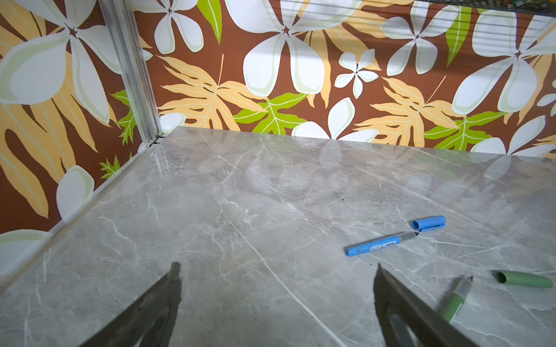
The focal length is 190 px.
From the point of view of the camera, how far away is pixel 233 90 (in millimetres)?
461

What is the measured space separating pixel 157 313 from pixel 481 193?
1.784 ft

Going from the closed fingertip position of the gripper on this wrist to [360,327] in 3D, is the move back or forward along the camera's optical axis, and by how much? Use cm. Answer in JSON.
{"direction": "forward", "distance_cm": 9.5}

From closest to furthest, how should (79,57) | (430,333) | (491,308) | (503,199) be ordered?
(430,333) < (491,308) < (79,57) < (503,199)

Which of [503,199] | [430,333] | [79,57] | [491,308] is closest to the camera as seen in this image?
[430,333]

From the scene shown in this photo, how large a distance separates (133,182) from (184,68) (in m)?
0.26

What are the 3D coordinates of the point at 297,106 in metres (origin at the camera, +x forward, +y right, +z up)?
(0.482, 0.052, 0.151)

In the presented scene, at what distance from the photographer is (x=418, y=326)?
6.7cm

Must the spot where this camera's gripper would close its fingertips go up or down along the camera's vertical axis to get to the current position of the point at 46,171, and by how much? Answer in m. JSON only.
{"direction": "up", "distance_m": 0.051}

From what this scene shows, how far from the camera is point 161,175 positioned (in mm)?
348

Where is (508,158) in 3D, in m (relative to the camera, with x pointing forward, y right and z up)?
(0.519, 0.618, 0.032)

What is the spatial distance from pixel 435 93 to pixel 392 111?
0.10m

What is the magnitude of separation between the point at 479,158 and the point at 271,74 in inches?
22.44

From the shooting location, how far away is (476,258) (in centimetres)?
26.4

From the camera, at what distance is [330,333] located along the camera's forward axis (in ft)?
0.61

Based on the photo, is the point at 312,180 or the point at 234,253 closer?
the point at 234,253

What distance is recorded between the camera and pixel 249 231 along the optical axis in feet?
0.88

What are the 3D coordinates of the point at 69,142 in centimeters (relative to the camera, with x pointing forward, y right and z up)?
(30.7, -32.7, 4.3)

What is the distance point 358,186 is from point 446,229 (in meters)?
0.14

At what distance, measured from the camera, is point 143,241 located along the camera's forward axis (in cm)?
24.5

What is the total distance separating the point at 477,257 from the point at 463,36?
41.2 cm

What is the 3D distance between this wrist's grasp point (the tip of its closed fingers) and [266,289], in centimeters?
13.6

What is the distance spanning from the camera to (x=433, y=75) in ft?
1.45

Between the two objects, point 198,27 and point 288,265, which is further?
point 198,27

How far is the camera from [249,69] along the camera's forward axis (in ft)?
1.44

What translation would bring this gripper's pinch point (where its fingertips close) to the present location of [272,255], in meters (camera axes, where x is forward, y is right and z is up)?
(0.148, -0.005, -0.048)
